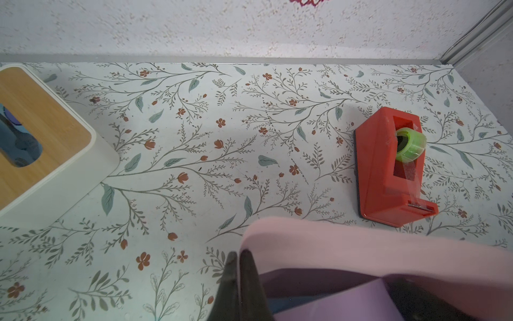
1. How far forward is the red tape dispenser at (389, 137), measured from the fingertips along where the gripper points? Answer in inches. Reply in plain English.
Only counting the approach direction, the red tape dispenser is forward of the fingertip plane by 7 inches.
2. How much lateral travel brings the tool tip in line with the red tape dispenser? Answer in inches. Reply in plain English.
With respect to the gripper tips, the lateral displacement of the red tape dispenser is 8 inches right.
